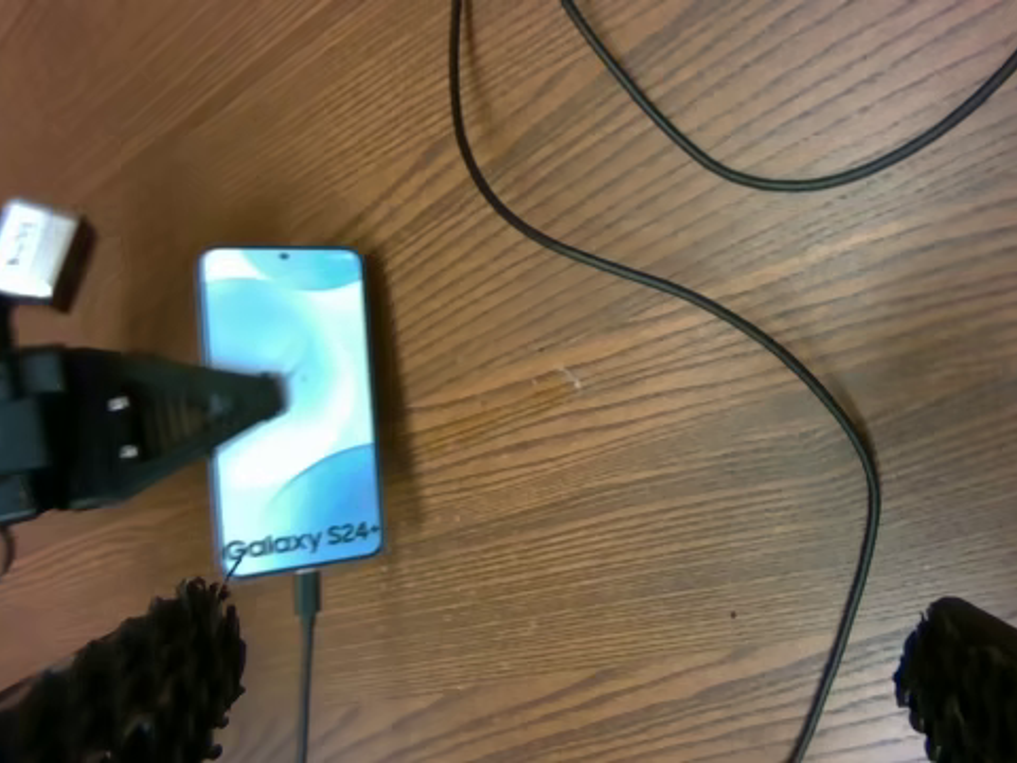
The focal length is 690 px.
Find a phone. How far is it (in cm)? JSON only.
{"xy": [282, 295], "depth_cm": 33.5}
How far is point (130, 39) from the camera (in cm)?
42.1
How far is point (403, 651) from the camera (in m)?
0.406
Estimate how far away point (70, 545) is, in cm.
52.1
